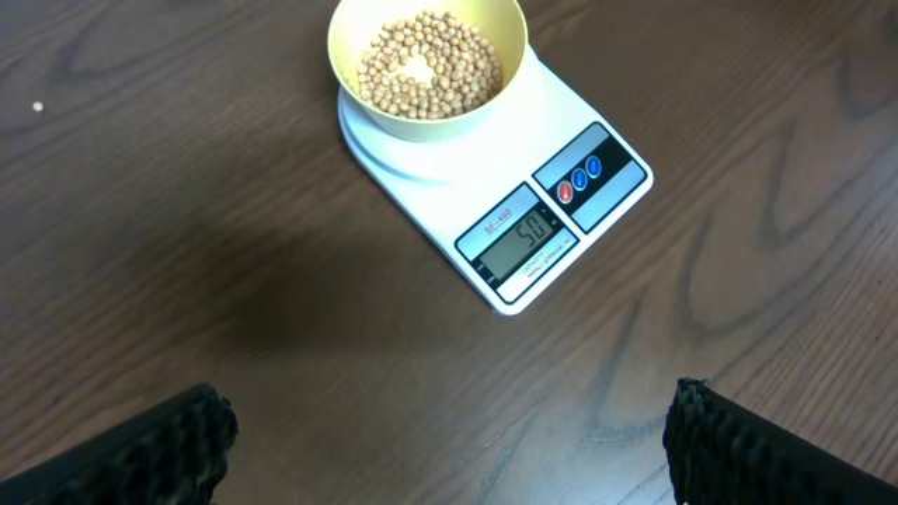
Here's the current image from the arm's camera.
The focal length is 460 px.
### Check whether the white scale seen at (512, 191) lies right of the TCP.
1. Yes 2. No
1.

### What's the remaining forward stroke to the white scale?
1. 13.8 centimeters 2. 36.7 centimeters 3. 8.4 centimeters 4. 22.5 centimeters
4.

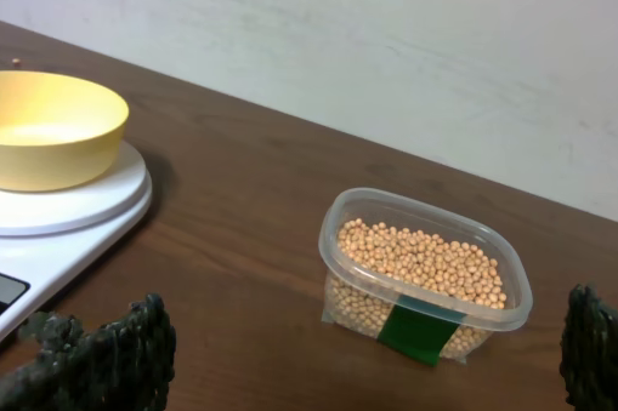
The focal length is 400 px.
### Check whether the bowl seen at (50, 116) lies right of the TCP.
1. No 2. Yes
1.

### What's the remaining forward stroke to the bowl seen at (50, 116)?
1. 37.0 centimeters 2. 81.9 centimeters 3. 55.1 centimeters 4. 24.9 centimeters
4.

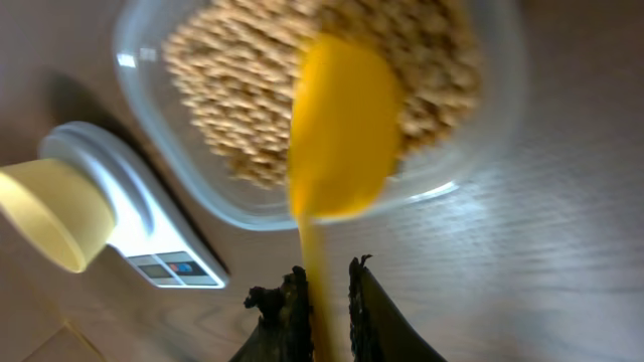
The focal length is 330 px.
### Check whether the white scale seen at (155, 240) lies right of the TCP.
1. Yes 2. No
2.

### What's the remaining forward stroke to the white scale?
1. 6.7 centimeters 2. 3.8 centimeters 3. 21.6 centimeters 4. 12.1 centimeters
3.

